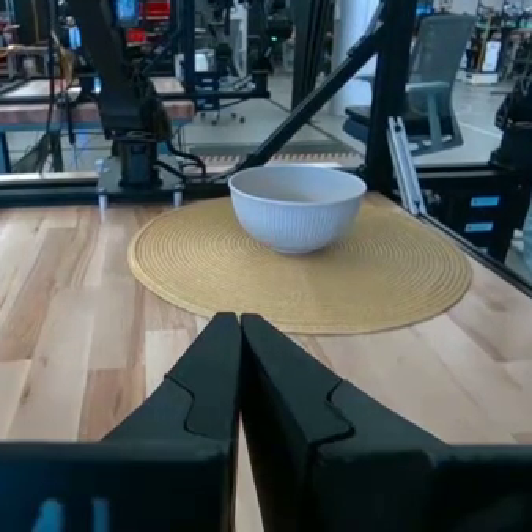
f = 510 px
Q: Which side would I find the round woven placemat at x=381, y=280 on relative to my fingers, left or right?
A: right
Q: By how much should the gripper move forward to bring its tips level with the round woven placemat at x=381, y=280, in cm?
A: about 38.1 centimeters
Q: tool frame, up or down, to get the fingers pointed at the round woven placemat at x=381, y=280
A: down
